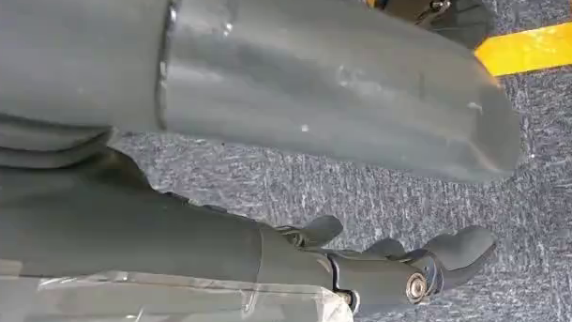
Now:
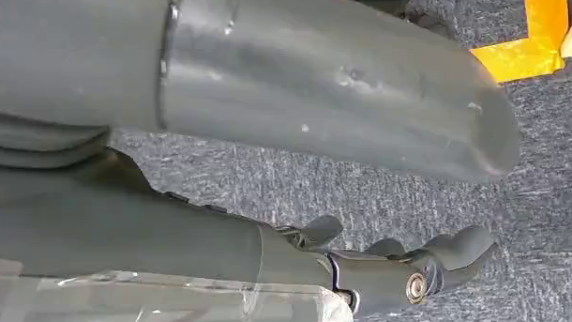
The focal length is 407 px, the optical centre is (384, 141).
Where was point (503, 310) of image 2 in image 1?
[535, 304]
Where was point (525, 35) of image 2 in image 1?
[569, 19]
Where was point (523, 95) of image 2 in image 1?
[565, 82]
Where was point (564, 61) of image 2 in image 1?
out of view
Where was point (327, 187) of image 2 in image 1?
[358, 173]
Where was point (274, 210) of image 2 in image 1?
[304, 194]
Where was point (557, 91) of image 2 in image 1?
out of view
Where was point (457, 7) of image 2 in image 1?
out of view
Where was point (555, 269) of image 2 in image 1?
out of view
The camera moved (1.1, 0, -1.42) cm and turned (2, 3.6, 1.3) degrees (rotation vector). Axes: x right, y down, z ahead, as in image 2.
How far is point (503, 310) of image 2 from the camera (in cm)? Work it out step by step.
Match in image 1: (535, 304)
Lens distortion: small
With the camera's turn undone = (535, 304) rotated by (-2, -3.6, -1.3) degrees = (512, 314)
Disparity in x = 512 − 503 = 9 px, too small to triangulate
Depth by eye ≈ 63.6 cm
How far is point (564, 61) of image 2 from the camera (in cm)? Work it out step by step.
Match in image 1: out of view, so can't triangulate
Depth by eye ≈ 61.0 cm
